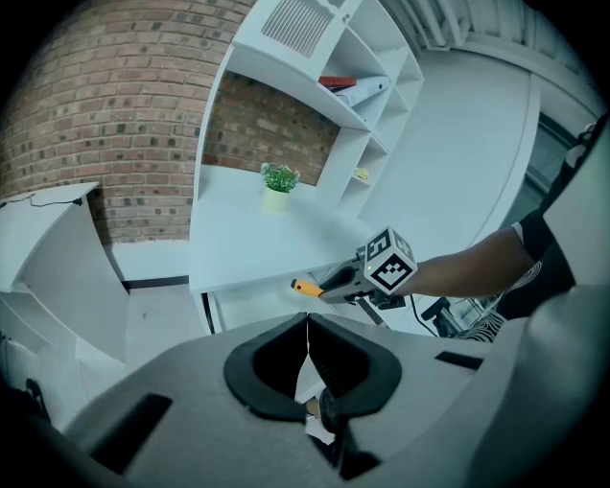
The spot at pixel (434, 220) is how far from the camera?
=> 83.9 cm
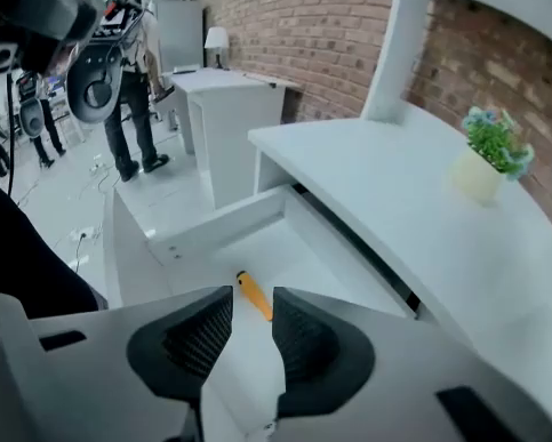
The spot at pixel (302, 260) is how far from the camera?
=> 35.9 cm
